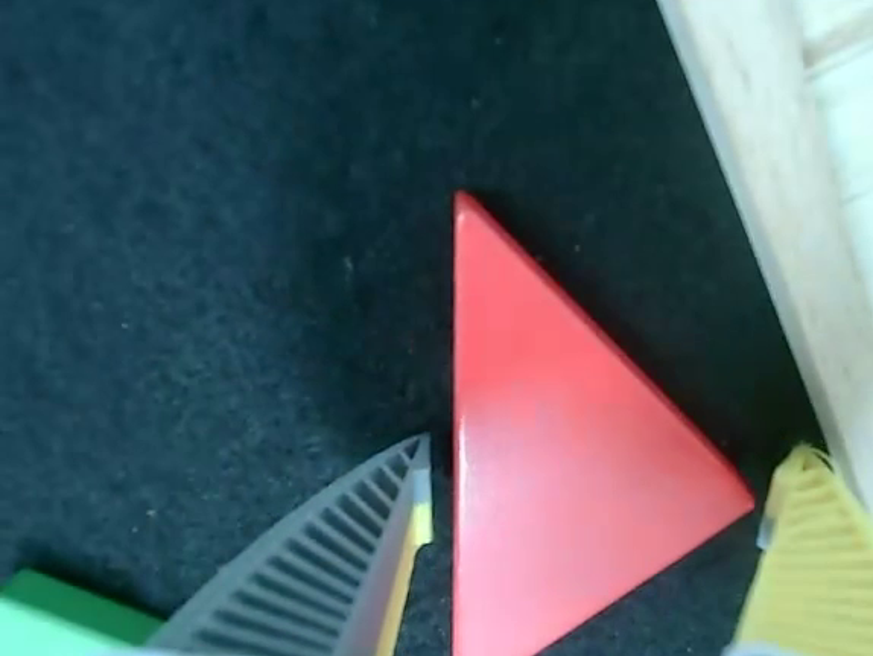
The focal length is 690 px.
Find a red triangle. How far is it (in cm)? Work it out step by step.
Location: (589, 484)
Opposite edges: (456, 447), (713, 448)
Apparent span = sqrt((713 - 456)**2 + (448 - 447)**2) = 257 px
Real span ~ 4.2 cm
Distance from the camera = focal length * real span / apparent span = 690 * 4.2 / 257 = 11.3 cm
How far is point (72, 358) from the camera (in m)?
0.104
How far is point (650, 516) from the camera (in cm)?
11.5
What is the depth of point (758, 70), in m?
0.081
